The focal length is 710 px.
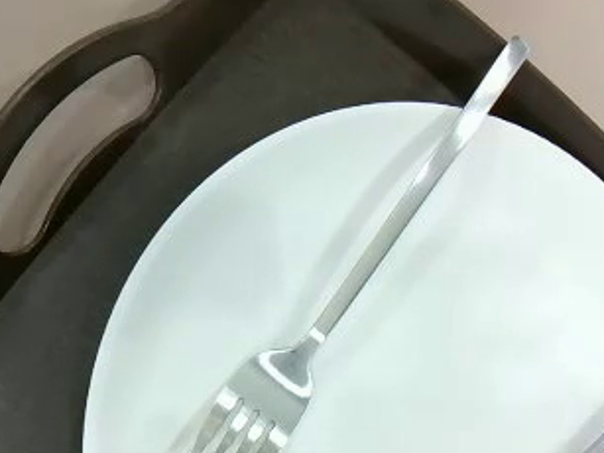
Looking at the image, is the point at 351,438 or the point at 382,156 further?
the point at 382,156

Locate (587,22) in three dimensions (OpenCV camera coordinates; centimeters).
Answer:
(14.2, -10.5, 33.0)

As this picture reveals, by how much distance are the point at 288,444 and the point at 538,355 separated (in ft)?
0.34

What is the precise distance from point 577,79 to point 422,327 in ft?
0.51

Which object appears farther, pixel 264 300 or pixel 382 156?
pixel 382 156

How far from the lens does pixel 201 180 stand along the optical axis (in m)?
0.26

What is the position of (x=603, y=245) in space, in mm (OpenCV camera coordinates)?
(123, 5, 275)

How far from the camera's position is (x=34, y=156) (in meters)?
0.24

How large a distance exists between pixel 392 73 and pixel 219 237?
10.9cm

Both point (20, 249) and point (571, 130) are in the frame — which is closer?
point (20, 249)

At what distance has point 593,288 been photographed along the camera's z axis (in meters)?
0.27

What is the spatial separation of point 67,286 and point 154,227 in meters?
0.04

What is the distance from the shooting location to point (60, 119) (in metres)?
0.25

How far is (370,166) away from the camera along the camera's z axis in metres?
0.25

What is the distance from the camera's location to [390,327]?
9.76 inches

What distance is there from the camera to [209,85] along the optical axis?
267 mm

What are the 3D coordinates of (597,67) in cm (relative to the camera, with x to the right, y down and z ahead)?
(14.4, -8.0, 32.4)

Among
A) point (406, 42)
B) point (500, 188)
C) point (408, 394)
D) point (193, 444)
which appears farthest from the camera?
point (406, 42)

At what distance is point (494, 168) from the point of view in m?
0.27

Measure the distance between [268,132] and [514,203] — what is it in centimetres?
9.8

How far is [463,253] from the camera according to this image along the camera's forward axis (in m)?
0.26

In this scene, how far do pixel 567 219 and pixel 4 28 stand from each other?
0.760 ft

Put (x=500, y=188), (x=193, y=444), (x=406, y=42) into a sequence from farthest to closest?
(x=406, y=42) > (x=500, y=188) > (x=193, y=444)
